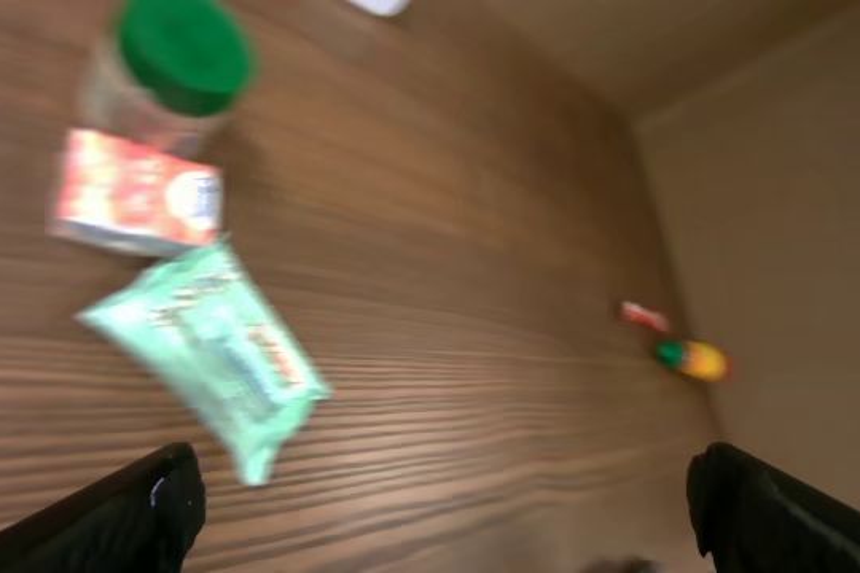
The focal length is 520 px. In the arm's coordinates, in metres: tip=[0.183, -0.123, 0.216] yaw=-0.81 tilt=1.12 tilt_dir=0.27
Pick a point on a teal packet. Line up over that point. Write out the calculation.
Teal packet: at (191, 320)
Spot straight below the gripper: (106, 512)
Gap right in the image: about 0.008 m
Gap up in the image: about 0.094 m
Image right, in the arm's axes = (cos(yaw), sin(yaw)) = (cos(-0.81), sin(-0.81)) = (0.689, -0.724)
Image up, in the arm's axes = (-sin(yaw), cos(yaw)) = (0.724, 0.689)
Move = gap right * image right + gap up * image up = 0.008 * (0.689, -0.724) + 0.094 * (0.724, 0.689) = (0.074, 0.059) m
Goal = tip + move = (0.183, -0.123) + (0.074, 0.059) = (0.257, -0.064) m
Distance to move = sqrt(0.074^2 + 0.059^2) = 0.095 m
Lined up before the move (within 0.02 m)? 0.095 >= 0.02, so no
